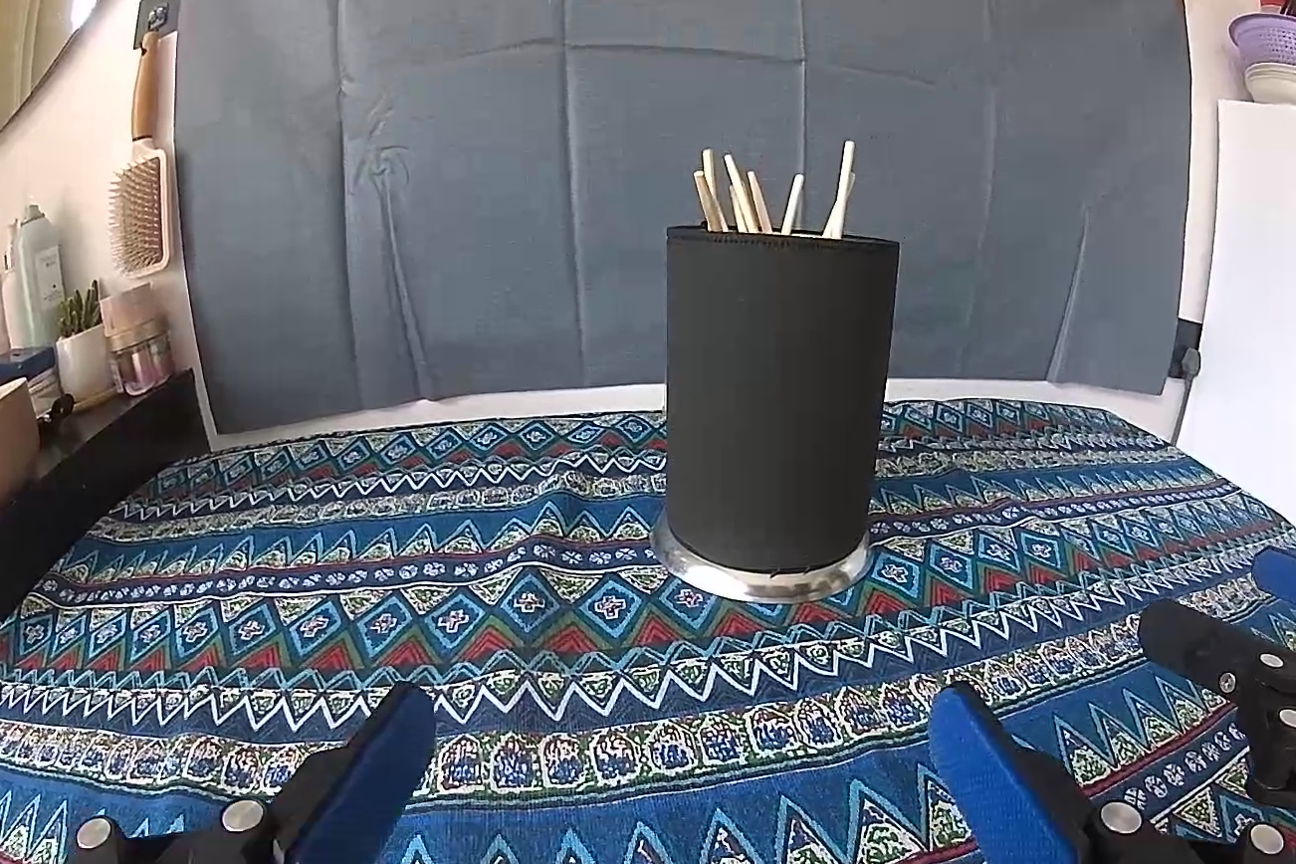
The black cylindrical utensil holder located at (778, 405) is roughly 10 cm across.
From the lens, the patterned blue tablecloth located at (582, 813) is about 18 cm away.
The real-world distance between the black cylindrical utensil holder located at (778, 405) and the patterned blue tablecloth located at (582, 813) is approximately 17 cm.
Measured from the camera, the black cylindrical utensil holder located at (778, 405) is 25 cm away.
